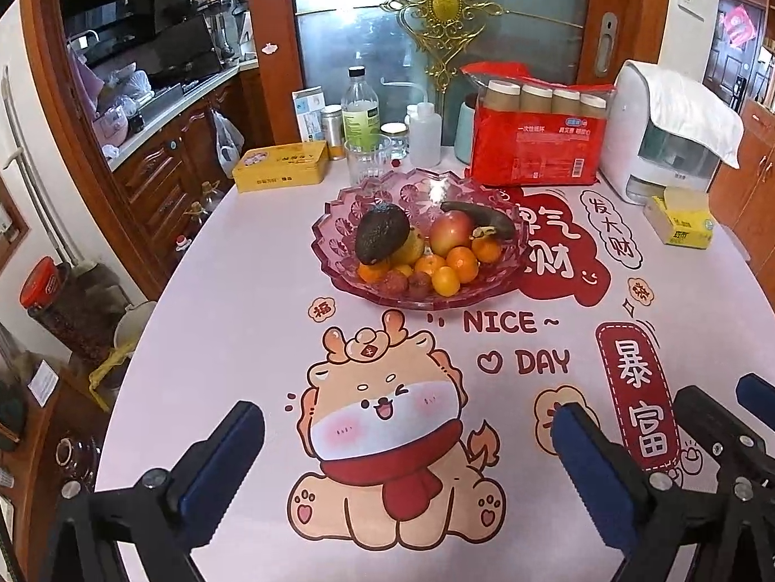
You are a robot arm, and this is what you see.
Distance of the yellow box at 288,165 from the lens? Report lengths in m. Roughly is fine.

About 0.58 m.

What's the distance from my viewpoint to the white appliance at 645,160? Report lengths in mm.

About 493 mm.

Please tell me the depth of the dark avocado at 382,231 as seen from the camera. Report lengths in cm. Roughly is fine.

About 36 cm.

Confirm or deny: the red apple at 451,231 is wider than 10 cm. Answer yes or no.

No.

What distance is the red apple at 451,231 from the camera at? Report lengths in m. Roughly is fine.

About 0.43 m.

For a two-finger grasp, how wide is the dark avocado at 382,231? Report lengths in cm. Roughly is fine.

About 5 cm.

